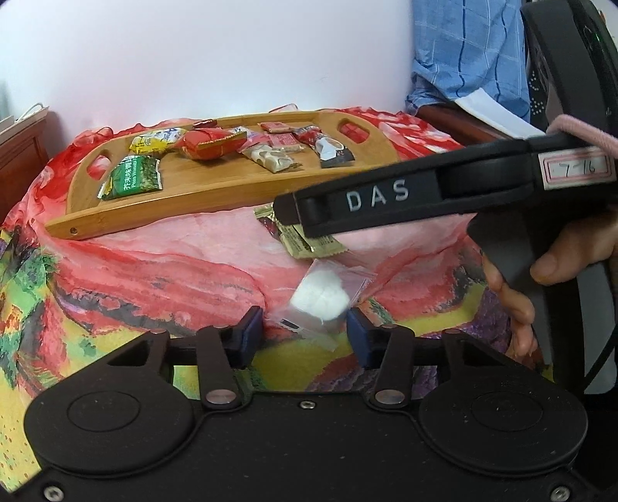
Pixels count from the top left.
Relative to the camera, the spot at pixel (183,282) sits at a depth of 7 inches.
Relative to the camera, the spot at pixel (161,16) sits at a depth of 17 inches.
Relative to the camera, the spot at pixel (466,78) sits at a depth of 25 inches.
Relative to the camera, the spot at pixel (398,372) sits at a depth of 3 inches.
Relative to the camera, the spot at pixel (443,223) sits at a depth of 10 inches.
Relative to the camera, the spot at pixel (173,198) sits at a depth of 9 inches.
